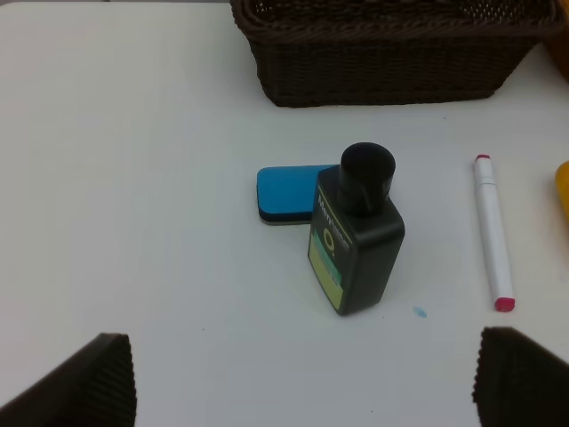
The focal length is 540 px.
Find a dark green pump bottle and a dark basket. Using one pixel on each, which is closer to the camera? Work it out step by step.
Dark green pump bottle: pixel (356, 227), depth ≈ 32.4 cm
Dark basket: pixel (324, 52), depth ≈ 45.6 cm
Comparison: 32.4 < 45.6
Answer: dark green pump bottle
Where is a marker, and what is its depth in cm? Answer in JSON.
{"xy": [496, 257], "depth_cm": 42.2}
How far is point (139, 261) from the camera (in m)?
0.418
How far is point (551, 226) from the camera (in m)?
0.462
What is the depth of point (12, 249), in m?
0.417
